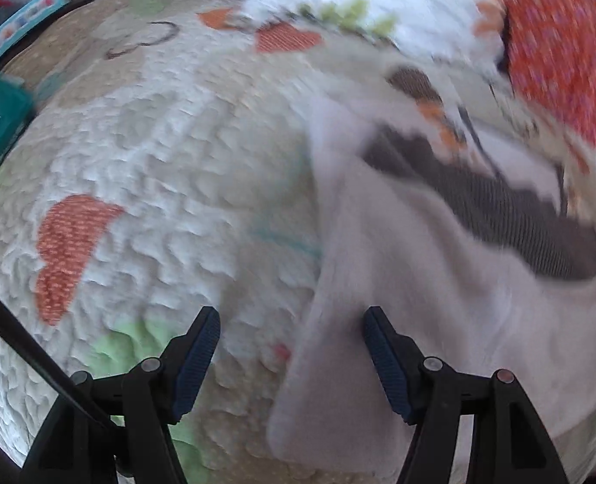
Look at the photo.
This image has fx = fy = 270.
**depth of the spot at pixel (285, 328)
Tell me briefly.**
Roughly 131 millimetres.

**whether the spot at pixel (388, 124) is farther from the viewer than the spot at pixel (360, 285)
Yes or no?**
yes

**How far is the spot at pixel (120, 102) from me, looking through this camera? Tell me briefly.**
186 millimetres.

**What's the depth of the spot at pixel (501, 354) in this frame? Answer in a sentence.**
The spot at pixel (501, 354) sits about 111 millimetres away.

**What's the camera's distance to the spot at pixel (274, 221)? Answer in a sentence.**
The camera is 161 millimetres from the spot at pixel (274, 221).

